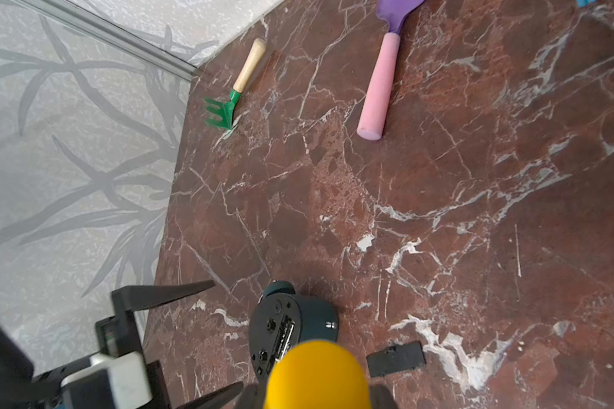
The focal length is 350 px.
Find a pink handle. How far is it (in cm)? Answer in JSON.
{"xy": [380, 85], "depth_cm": 34.8}
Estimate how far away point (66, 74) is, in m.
0.701
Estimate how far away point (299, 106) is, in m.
0.474
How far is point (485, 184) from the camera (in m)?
0.272
